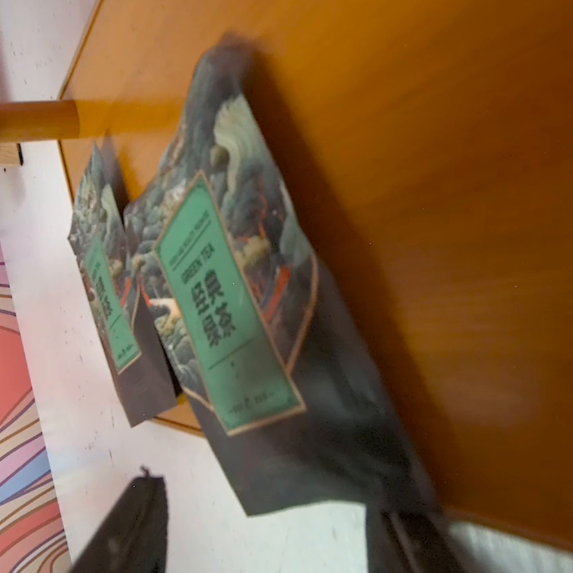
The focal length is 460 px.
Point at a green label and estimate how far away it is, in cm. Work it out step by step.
Location: (254, 395)
Endpoints: (174, 215), (264, 421)
Size in pixels = √((264 − 174)² + (421 − 215)²) = 225 px
True size ≈ 5.0 cm
Distance from the camera = focal length × true size / size in pixels = 460 × 5.0 / 225 = 10.2 cm
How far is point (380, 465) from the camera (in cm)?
7.9
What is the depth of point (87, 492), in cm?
37.3
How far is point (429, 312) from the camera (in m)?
0.070
